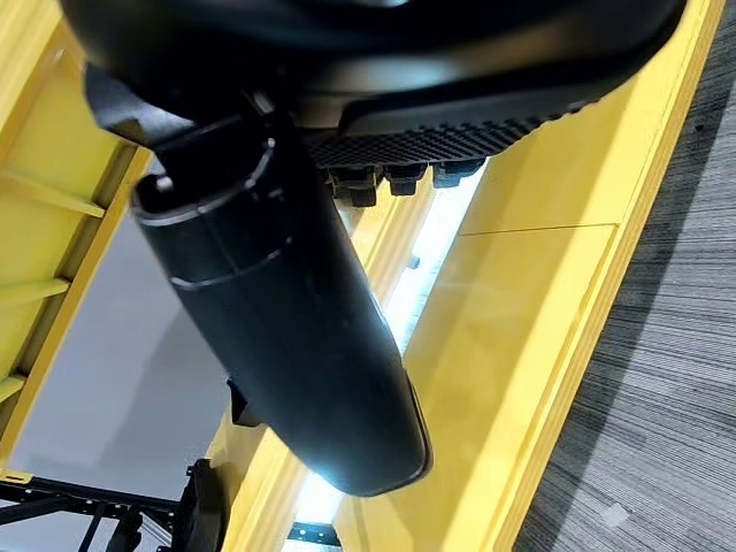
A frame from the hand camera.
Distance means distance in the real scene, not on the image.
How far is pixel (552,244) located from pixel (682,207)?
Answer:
About 290 mm
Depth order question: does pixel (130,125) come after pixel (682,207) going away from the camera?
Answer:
Nope
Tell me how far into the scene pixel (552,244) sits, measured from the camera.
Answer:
About 697 mm
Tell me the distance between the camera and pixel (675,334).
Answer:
About 635 mm
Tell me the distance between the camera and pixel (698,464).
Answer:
About 534 mm
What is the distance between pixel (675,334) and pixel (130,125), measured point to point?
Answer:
About 848 mm
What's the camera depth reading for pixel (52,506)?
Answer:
About 676 mm
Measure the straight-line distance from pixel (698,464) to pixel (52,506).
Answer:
About 1170 mm
